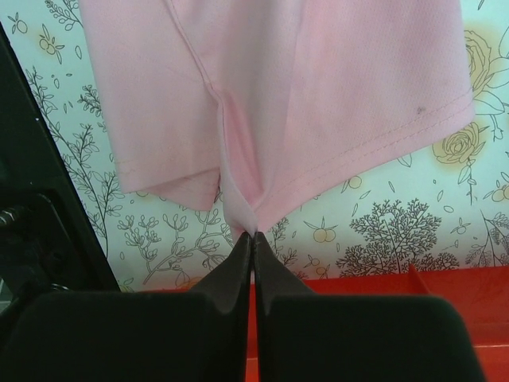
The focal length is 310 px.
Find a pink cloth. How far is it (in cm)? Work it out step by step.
Pixel: (281, 97)
Edge pixels: (104, 116), (472, 116)
Apparent span = 472 - 104 = 368 px
True span ≈ 20.1 cm
Depth = focal length · true span / apparent span = 310 · 20.1 / 368 = 16.9 cm
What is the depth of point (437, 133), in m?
0.173
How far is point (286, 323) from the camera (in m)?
0.032
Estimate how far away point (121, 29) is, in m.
0.158
